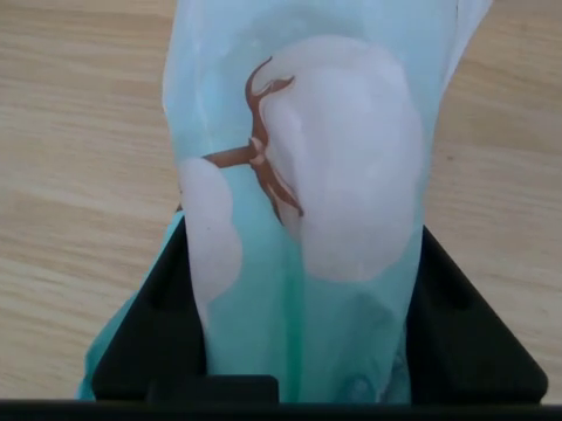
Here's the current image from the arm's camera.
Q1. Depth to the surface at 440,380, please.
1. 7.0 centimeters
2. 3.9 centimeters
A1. 1. 7.0 centimeters

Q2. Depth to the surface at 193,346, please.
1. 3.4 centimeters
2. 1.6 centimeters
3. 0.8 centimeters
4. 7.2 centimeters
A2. 4. 7.2 centimeters

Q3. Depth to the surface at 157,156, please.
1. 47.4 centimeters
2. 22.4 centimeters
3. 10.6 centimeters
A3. 2. 22.4 centimeters

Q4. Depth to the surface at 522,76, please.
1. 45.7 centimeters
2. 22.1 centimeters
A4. 2. 22.1 centimeters

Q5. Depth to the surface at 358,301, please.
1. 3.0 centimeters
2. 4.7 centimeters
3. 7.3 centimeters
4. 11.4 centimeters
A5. 3. 7.3 centimeters

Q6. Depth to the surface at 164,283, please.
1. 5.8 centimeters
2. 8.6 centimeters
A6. 2. 8.6 centimeters

